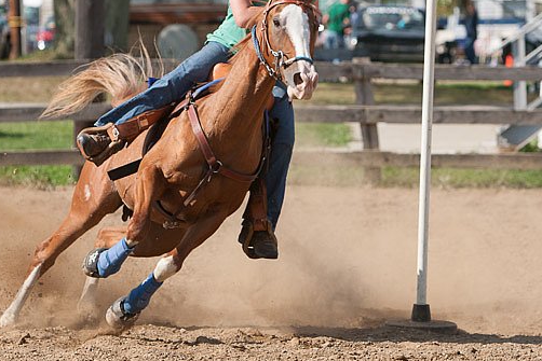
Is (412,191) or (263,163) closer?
(263,163)

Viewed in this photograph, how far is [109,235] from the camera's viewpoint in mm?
6654

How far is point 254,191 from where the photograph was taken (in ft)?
20.9

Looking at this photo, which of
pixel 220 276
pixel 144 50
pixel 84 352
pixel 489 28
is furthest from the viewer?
pixel 489 28

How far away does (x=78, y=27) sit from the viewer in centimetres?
1190

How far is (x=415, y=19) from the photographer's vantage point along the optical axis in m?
29.9

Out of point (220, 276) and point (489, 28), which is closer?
point (220, 276)

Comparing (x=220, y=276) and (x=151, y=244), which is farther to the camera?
(x=220, y=276)

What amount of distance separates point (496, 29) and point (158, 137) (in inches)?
1530

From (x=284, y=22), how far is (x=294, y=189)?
7.07 meters

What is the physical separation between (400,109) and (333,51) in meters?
12.4

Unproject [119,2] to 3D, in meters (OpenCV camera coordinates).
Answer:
(-3.03, -3.56, 22.67)

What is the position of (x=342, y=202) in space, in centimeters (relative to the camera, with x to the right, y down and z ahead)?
(73, 22, 1176)

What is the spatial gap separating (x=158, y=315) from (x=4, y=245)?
1.40 meters

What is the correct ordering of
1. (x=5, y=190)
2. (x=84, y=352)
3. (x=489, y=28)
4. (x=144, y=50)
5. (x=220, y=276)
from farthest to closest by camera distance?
(x=489, y=28), (x=5, y=190), (x=220, y=276), (x=144, y=50), (x=84, y=352)

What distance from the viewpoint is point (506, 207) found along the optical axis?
37.9 feet

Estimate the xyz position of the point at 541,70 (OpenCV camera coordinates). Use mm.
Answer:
(3001, -1226, 12837)

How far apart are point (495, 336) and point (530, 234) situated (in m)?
3.82

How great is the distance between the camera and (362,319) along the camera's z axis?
282 inches

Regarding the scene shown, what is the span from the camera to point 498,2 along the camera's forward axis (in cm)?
2480

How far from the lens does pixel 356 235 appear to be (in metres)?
9.86

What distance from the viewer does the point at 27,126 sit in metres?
17.5

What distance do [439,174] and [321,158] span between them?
1663mm
